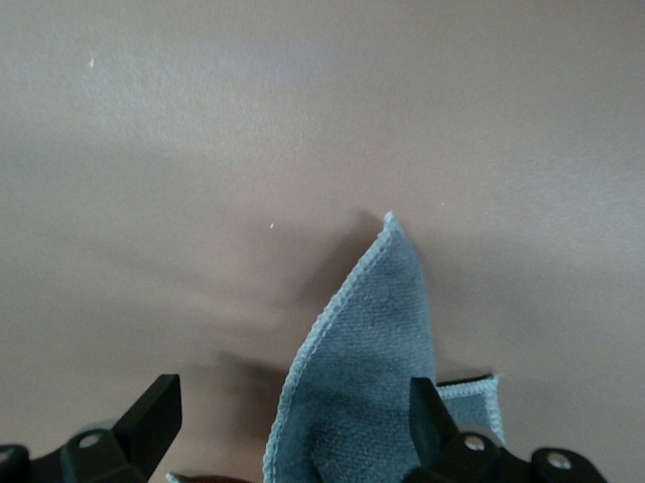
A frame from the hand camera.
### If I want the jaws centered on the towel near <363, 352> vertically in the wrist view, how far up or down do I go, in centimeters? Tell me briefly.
Approximately 1.3 cm up.

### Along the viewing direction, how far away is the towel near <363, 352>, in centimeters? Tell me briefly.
16.4 cm.

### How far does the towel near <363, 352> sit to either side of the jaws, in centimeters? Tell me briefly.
Looks like 2.7 cm right.

